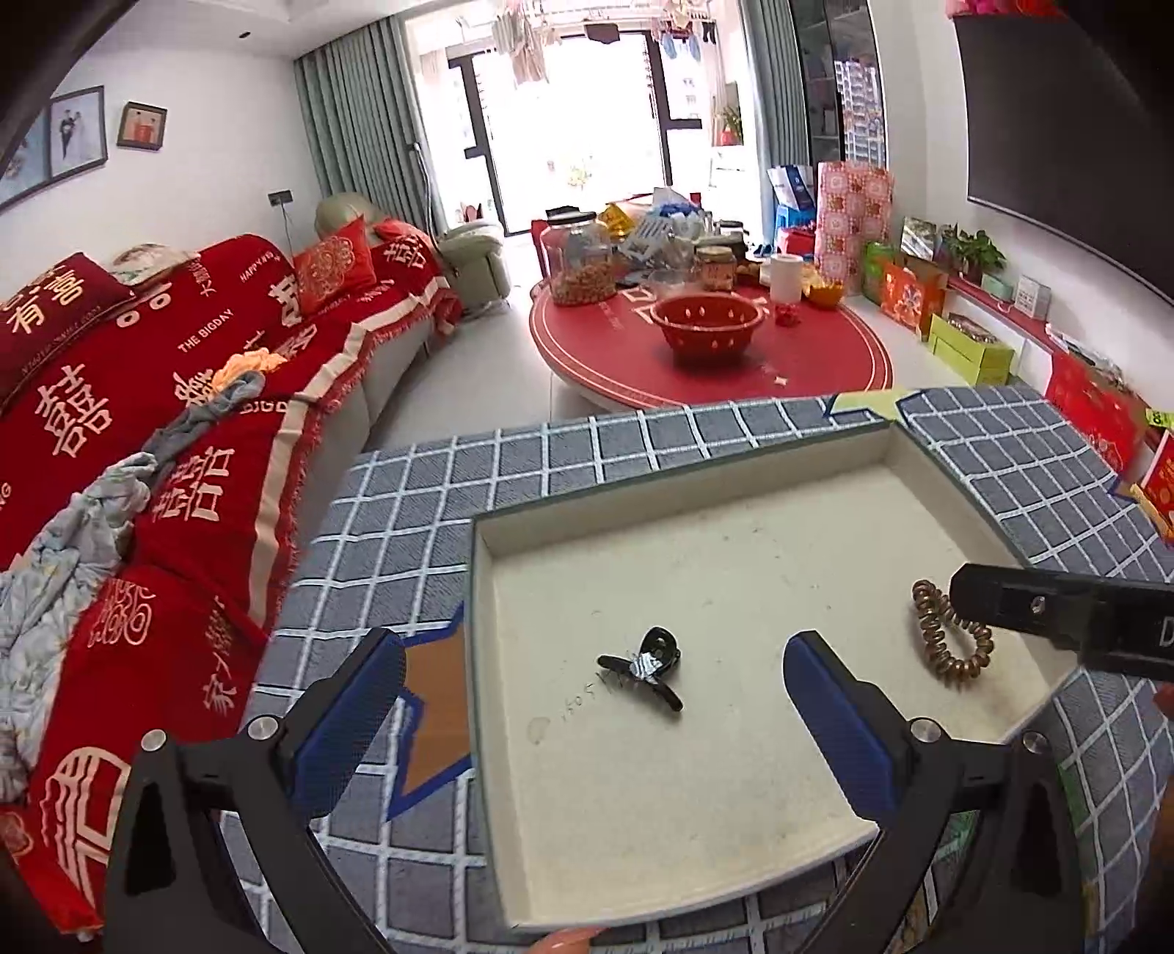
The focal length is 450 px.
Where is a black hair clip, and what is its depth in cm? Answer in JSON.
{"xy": [658, 654], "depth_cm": 18.8}
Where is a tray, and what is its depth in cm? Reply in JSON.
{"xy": [621, 809], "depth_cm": 15.5}
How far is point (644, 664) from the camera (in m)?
0.186
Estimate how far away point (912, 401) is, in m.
0.336
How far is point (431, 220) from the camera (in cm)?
250.0
